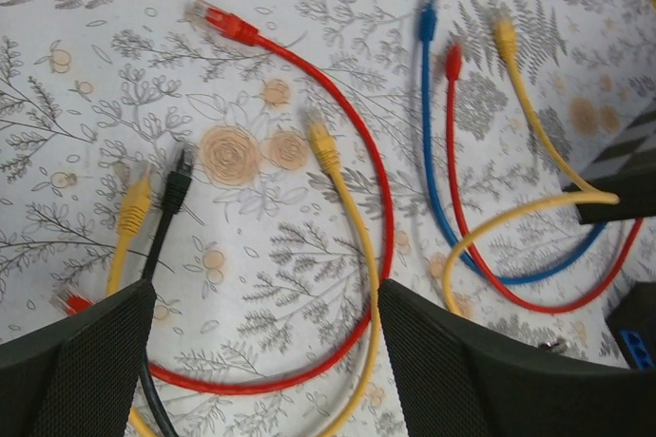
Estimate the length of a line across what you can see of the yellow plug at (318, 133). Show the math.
Real span ≈ 4.7 cm
Edge pixels: (307, 109), (336, 173)
Span in pixels = √((336 - 307)² + (173 - 109)²) = 70 px
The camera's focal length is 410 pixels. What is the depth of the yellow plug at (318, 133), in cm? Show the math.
Depth = focal length · real span / span in pixels = 410 · 4.7 / 70 = 27.5 cm
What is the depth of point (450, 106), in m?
0.303
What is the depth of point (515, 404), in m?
0.067
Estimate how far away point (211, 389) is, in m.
0.231
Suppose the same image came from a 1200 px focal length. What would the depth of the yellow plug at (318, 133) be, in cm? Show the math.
Depth = focal length · real span / span in pixels = 1200 · 4.7 / 70 = 80.6 cm
